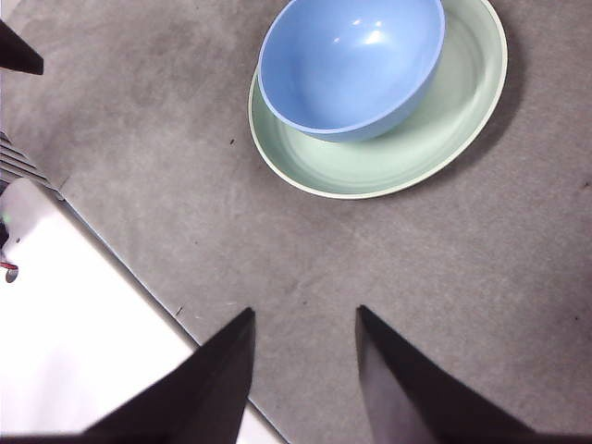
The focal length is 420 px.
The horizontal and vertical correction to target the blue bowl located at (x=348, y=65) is 4 cm to the right and 7 cm up.
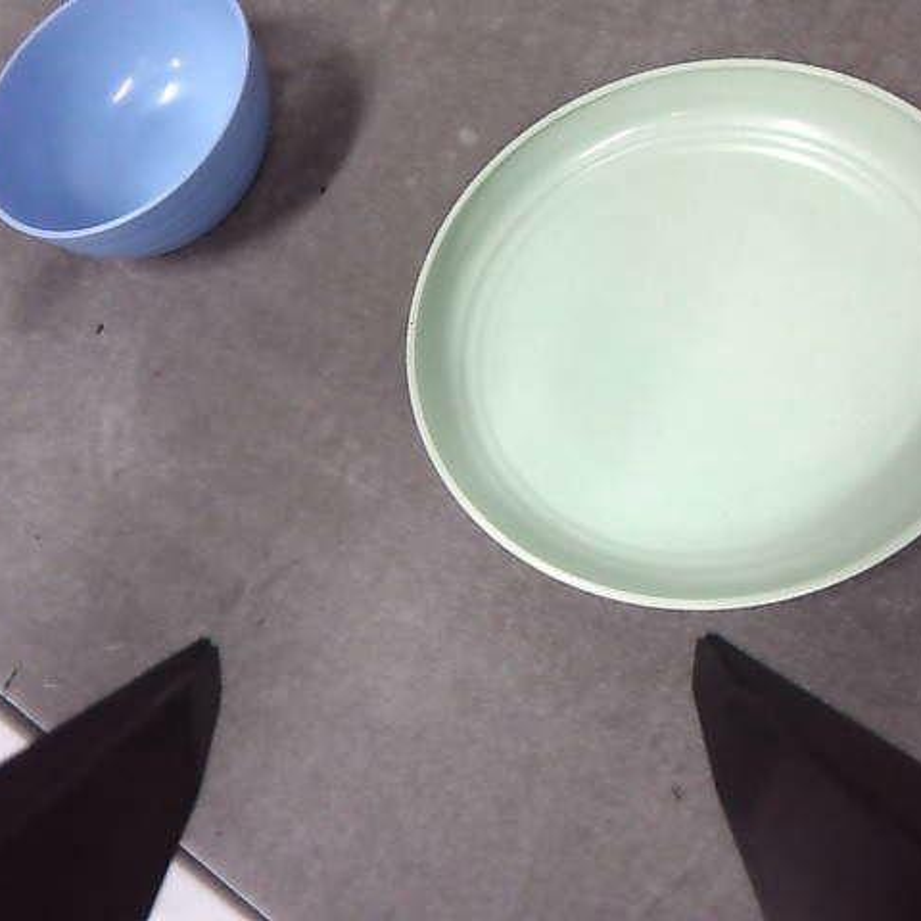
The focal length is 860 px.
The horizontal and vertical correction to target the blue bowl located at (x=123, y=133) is 16 cm to the left and 7 cm up.
